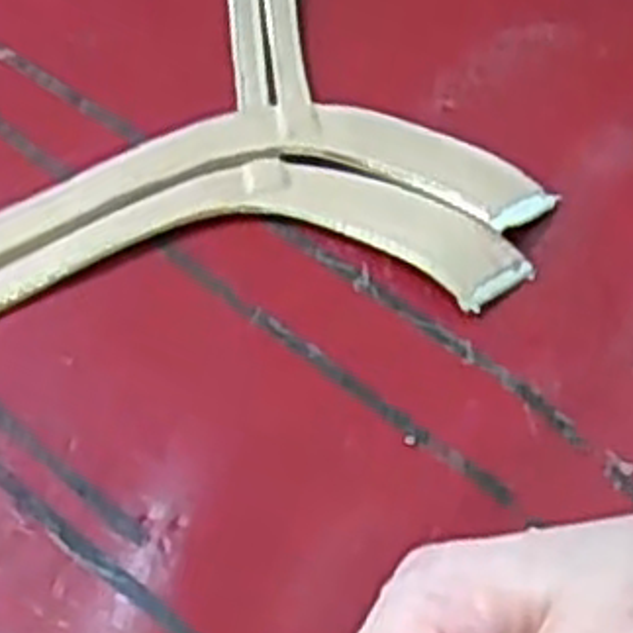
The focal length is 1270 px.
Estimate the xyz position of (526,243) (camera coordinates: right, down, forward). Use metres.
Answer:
(0.056, -0.019, 0.339)

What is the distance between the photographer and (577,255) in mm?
342

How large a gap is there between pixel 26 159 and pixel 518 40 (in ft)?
0.490

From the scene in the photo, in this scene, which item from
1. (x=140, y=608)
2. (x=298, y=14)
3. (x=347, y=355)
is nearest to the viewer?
(x=140, y=608)

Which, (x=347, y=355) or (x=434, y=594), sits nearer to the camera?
(x=434, y=594)

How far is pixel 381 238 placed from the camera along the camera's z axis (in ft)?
1.105

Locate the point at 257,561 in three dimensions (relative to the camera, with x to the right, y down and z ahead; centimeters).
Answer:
(-1.4, 5.7, 29.3)

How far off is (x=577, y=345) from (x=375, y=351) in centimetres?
5.1

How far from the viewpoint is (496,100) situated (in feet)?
1.204

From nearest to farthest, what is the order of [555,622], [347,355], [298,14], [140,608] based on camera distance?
[555,622]
[140,608]
[347,355]
[298,14]

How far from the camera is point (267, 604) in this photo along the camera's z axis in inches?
11.30

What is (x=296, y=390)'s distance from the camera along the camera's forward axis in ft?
1.043

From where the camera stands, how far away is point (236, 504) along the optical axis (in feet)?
0.986

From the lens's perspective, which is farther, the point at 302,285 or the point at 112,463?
the point at 302,285

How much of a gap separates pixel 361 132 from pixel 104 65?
0.259 feet

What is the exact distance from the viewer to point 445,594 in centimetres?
21.8

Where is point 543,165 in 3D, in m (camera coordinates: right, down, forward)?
(0.063, -0.042, 0.355)

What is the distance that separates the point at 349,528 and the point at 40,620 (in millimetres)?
74

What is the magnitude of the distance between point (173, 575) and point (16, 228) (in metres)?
0.103

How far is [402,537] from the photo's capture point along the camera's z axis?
298 millimetres

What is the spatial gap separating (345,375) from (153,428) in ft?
0.164

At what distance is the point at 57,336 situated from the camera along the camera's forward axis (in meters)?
0.319

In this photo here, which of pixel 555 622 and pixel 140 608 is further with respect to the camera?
pixel 140 608
